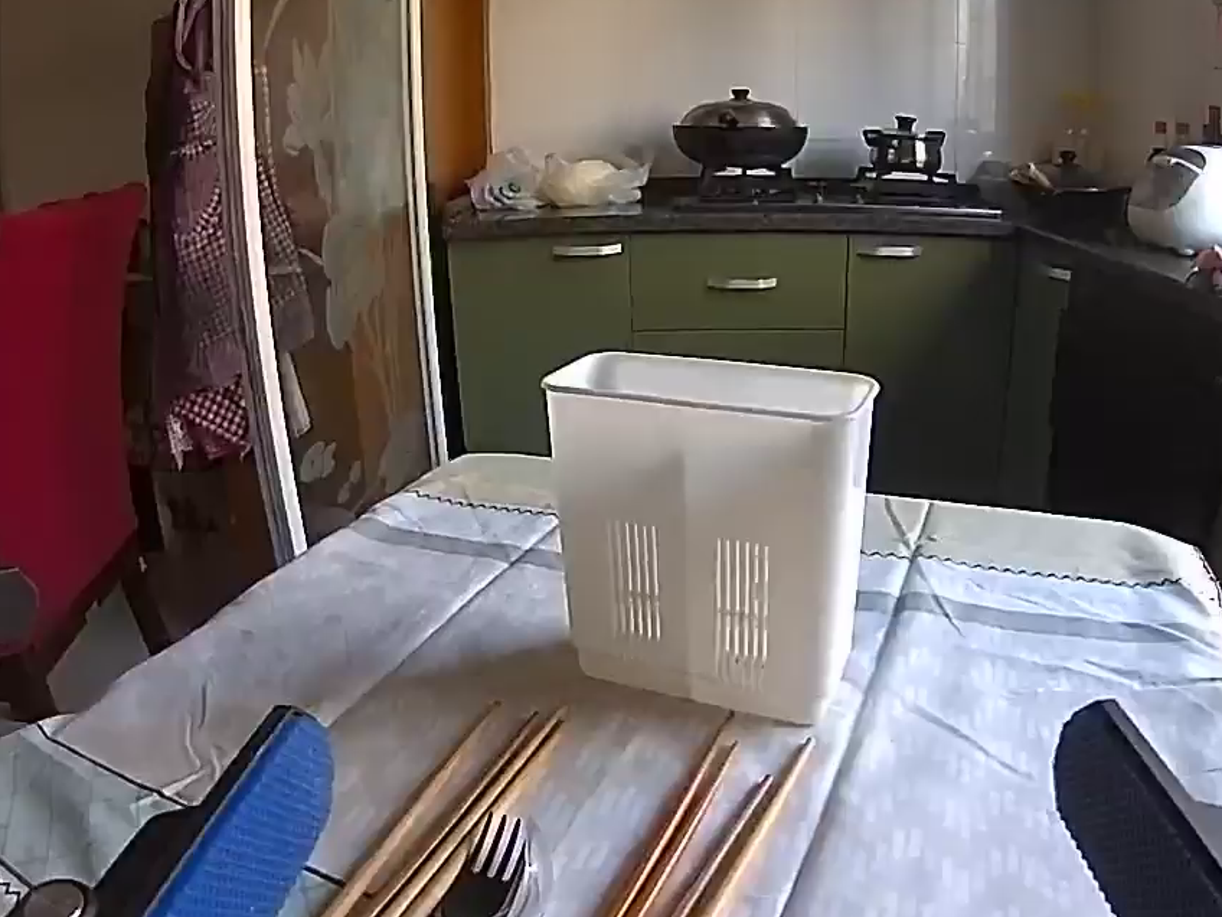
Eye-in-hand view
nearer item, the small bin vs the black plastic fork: The black plastic fork.
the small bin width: 0.14 m.
